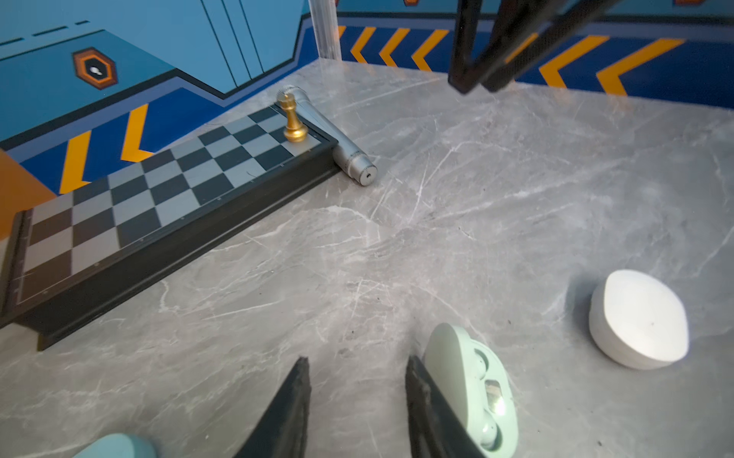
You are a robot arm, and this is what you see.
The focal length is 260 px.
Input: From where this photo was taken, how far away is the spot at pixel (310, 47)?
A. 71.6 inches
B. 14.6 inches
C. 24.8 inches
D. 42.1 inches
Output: C
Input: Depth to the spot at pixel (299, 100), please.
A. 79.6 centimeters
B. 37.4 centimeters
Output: B
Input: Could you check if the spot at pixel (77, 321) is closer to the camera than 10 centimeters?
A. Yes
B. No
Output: B
